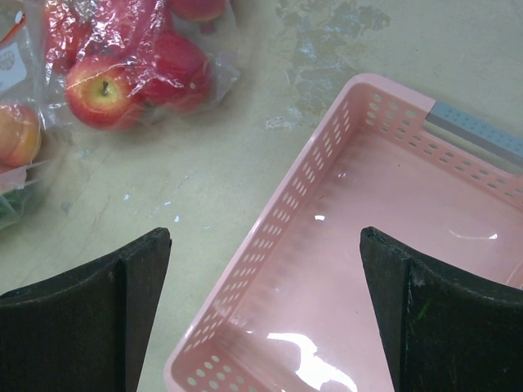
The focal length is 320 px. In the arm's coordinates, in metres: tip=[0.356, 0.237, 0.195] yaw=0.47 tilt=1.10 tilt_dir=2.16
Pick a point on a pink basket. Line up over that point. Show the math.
Pink basket: pixel (286, 322)
Where the gripper would land: (307, 248)
Gap right in the image ≈ -0.022 m
Gap up in the image ≈ -0.071 m
Image right, in the arm's axes = (cos(yaw), sin(yaw)) = (cos(0.47), sin(0.47)) = (0.892, 0.453)
Image up, in the arm's axes = (-sin(yaw), cos(yaw)) = (-0.453, 0.892)
Move = gap right × image right + gap up × image up = -0.022 × (0.892, 0.453) + (-0.071) × (-0.453, 0.892) = (0.013, -0.073) m
New position = tip + move = (0.356, 0.237) + (0.013, -0.073) = (0.369, 0.164) m
Length of the move = √(0.013² + (-0.073)²) = 0.074 m
Lined up to begin with (within 0.02 m)? 0.074 ≥ 0.02, so no
